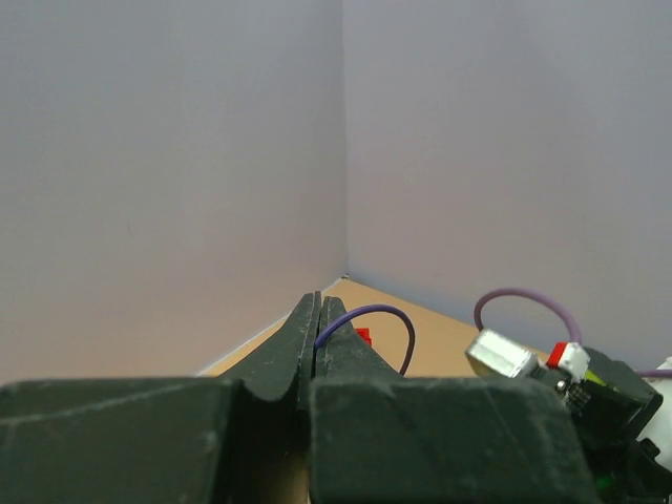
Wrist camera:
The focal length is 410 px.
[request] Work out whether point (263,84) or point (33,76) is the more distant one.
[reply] point (263,84)
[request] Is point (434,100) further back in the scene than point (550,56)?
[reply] yes
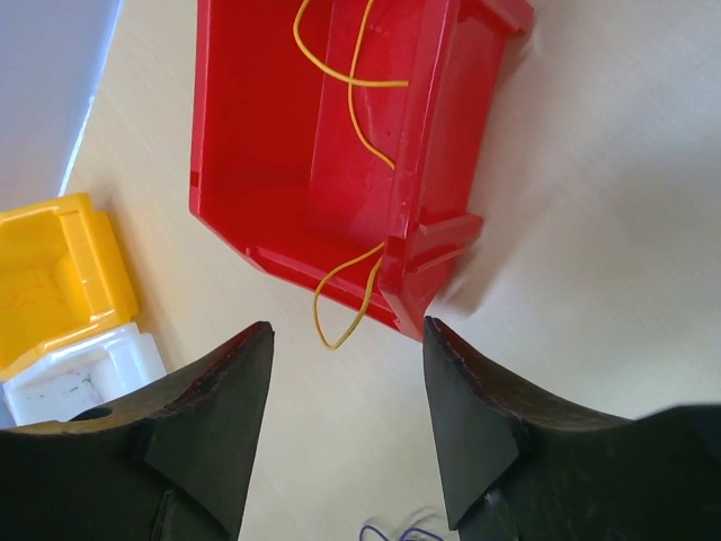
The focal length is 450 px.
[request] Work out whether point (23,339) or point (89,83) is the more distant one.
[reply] point (23,339)
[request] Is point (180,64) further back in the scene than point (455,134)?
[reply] yes
